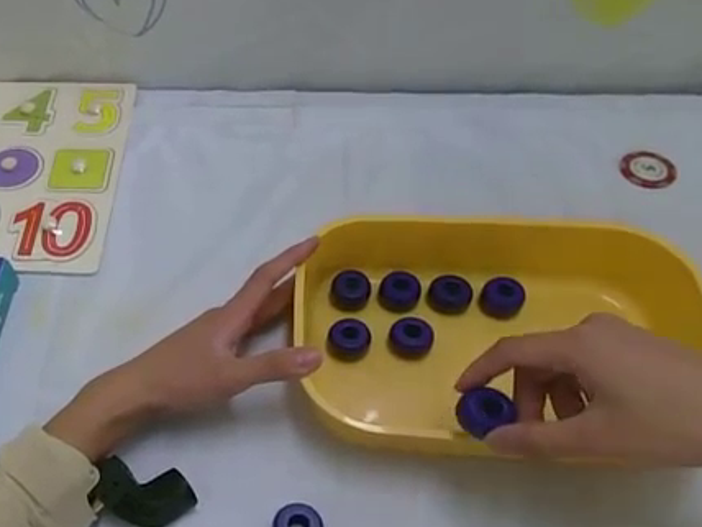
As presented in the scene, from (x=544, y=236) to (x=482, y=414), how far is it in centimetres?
16.4

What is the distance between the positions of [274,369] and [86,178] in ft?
0.883

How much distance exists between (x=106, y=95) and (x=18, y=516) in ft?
1.363

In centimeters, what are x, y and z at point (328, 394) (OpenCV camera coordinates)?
(-1.7, 9.6, 53.5)

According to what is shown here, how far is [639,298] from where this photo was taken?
0.549 metres

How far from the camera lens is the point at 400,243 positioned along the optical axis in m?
0.550

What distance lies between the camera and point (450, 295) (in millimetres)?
556

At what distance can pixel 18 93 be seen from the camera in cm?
65.0

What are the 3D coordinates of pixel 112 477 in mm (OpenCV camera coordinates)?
(-135, 135, 436)

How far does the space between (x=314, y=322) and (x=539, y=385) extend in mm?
164

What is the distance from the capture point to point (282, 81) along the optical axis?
694mm

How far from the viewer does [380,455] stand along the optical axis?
1.621ft

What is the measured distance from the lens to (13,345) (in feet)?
1.709

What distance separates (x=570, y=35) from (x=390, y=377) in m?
0.363

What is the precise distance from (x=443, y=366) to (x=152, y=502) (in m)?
0.209

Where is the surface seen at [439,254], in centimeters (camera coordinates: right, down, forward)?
(5.9, -0.7, 56.0)

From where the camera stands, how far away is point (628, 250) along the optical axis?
528 mm

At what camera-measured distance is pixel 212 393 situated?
45.1 centimetres
